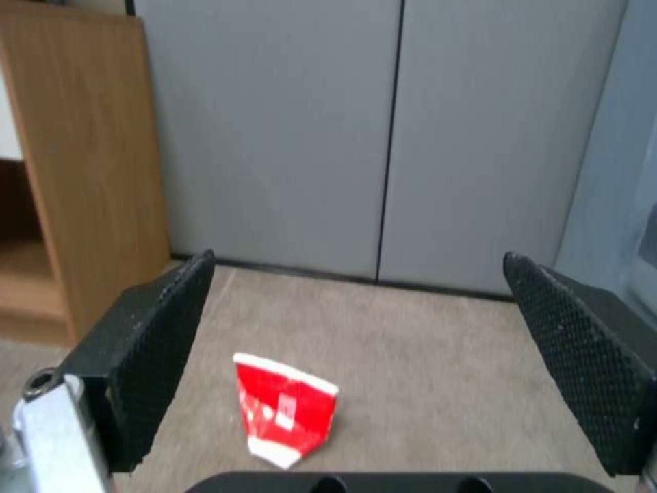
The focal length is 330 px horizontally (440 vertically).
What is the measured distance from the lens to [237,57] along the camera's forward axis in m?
0.719

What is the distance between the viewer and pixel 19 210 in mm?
857

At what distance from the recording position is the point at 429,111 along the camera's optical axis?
2.327 feet

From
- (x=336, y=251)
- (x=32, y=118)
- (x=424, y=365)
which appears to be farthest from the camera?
(x=336, y=251)

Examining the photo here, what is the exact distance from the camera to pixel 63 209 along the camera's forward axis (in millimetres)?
554

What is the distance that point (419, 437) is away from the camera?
1.743 feet

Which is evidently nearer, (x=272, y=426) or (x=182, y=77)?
(x=272, y=426)

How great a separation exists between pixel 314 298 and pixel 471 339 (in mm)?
361

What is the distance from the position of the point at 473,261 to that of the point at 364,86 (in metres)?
0.414

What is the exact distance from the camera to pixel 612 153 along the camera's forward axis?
639 mm

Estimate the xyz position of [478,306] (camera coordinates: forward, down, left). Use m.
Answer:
(0.829, 0.117, -0.368)

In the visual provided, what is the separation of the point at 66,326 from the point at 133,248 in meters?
0.169

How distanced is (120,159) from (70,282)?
0.206 metres

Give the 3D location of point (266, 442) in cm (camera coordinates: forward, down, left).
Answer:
(49.1, 22.0, 9.3)

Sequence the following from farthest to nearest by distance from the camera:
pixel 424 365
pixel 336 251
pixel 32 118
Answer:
pixel 336 251 > pixel 424 365 > pixel 32 118

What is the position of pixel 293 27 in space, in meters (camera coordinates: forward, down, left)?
(0.683, -0.330, 0.073)

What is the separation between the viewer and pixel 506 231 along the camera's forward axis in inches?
30.74

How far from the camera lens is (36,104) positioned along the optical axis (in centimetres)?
49.4

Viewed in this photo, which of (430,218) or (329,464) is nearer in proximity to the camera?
(329,464)

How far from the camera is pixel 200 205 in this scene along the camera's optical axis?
864 mm

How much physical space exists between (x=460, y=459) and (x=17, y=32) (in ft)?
2.548

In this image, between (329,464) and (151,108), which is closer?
(329,464)

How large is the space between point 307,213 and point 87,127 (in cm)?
45.9
